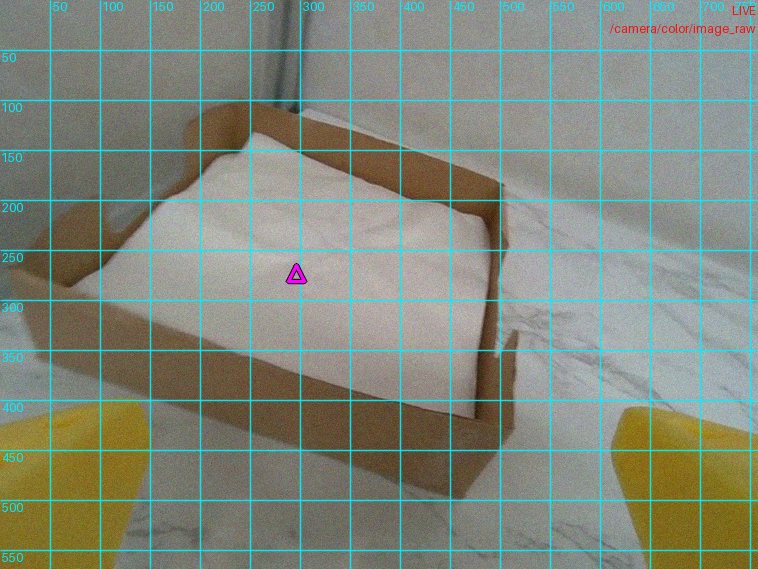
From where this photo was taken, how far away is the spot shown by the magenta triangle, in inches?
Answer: Its depth is about 10.1in.
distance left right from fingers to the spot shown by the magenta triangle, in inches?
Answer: I'd say 1.9in to the left.
